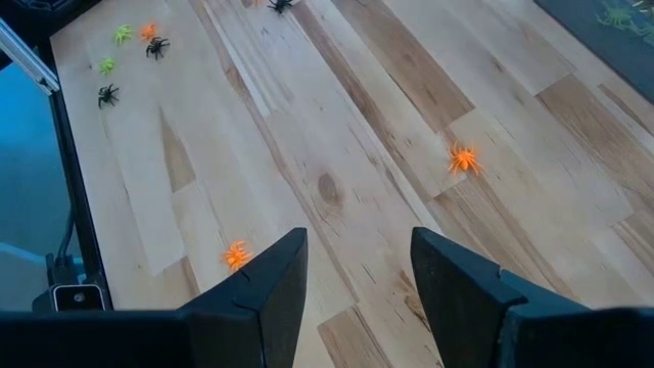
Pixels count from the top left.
How much more forward travel do the fingers need to be level with the orange spider located at 462,154 in cm? Tell me briefly.
That'd be 18.5 cm.
Is the orange spider located at 462,154 sitting left or right of the fingertips? Tell me briefly.
right
